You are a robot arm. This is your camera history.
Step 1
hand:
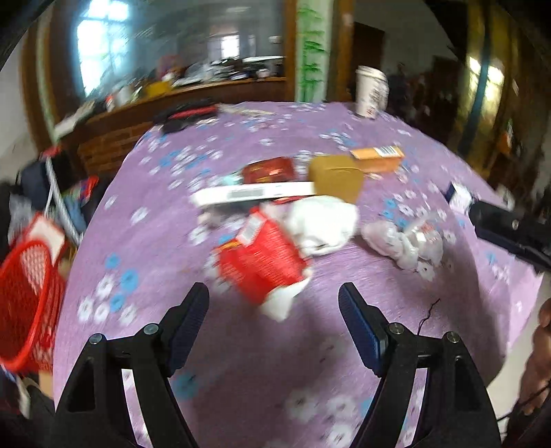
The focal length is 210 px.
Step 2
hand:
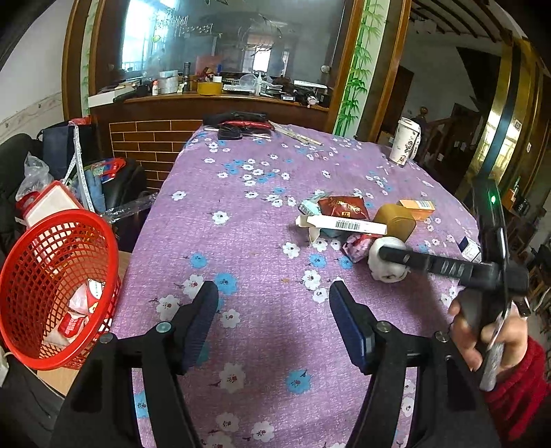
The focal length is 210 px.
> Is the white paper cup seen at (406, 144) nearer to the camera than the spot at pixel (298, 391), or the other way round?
spot at pixel (298, 391)
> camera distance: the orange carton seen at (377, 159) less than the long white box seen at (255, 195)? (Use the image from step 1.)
no
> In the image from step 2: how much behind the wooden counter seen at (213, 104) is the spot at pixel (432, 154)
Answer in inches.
70.9
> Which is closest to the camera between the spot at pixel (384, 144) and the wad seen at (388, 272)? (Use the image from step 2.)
wad seen at (388, 272)
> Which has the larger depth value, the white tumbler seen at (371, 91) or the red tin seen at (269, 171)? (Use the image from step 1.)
white tumbler
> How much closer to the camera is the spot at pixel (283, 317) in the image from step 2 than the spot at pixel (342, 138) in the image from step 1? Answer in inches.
9.6
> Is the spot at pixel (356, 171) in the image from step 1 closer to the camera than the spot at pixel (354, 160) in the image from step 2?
yes
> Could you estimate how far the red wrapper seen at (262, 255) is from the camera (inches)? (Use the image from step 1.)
6.8
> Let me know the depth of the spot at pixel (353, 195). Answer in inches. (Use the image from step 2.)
16.1
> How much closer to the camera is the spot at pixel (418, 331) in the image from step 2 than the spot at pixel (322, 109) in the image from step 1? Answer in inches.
17.4
